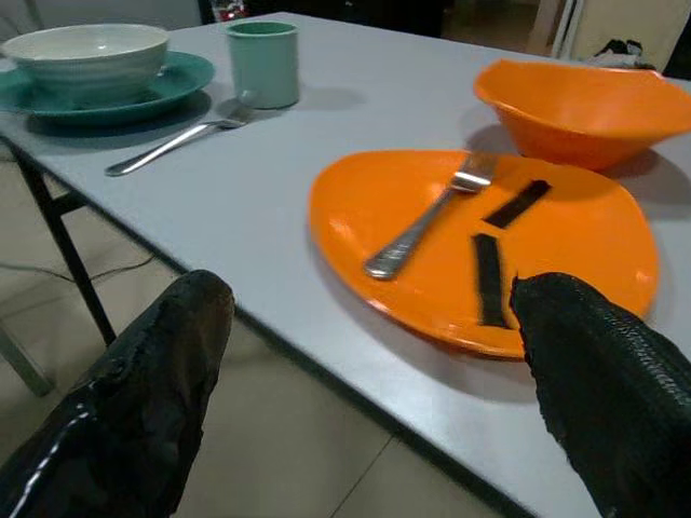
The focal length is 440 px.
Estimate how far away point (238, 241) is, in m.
0.303
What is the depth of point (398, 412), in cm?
19.8
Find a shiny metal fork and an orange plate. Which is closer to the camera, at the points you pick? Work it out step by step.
Shiny metal fork: pixel (473, 177), depth ~ 32.2 cm
Orange plate: pixel (586, 231), depth ~ 28.7 cm
Compare the depths: 28.7 < 32.2
Closer to the camera: orange plate
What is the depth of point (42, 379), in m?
0.960
